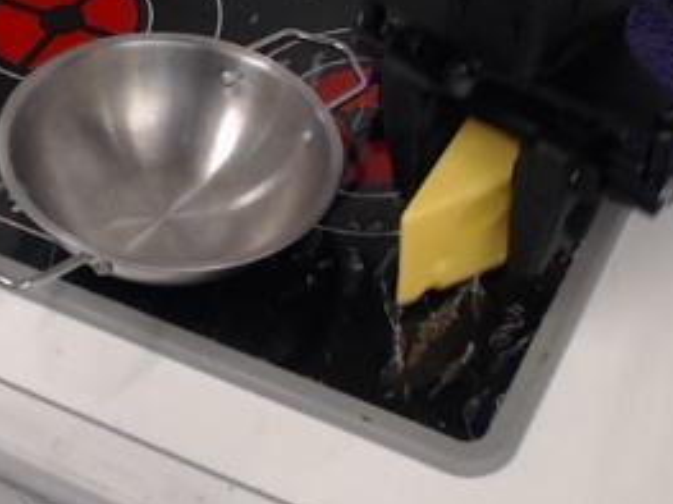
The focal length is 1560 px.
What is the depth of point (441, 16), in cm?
40.3
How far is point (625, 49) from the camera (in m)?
0.391
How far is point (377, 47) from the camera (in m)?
0.436
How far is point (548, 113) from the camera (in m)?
0.401
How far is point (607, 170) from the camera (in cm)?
39.0
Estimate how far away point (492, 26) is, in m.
0.386
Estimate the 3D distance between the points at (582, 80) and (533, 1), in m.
0.026
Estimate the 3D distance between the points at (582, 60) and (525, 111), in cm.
2.2
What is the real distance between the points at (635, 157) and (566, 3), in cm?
4.3
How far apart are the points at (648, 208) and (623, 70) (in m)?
0.035
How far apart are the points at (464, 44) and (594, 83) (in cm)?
3.5
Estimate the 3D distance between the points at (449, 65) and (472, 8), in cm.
3.1
